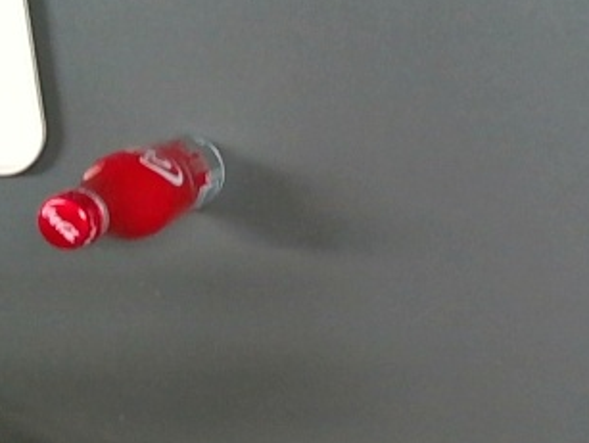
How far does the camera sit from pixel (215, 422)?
23.0 inches
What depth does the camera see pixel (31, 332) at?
23.4 inches
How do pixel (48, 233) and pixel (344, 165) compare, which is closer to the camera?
Pixel (48, 233)
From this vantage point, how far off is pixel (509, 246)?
20.3 inches
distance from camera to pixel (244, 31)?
20.4 inches
